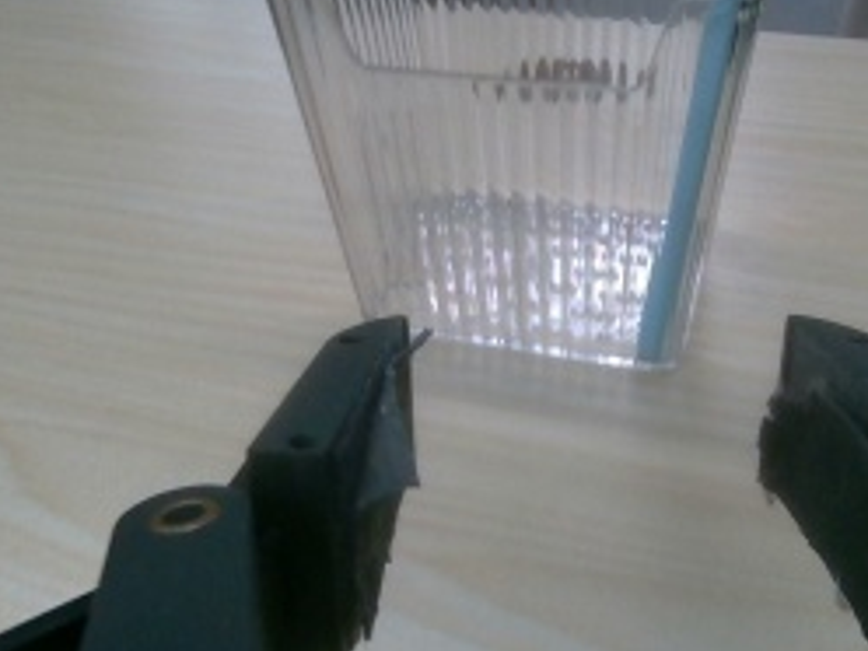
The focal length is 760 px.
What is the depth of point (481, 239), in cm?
20.7
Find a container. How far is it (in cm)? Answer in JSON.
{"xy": [523, 148], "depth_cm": 18.3}
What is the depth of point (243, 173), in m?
0.323
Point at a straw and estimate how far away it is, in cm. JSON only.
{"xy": [698, 148], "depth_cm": 17.2}
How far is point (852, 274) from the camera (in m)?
0.253
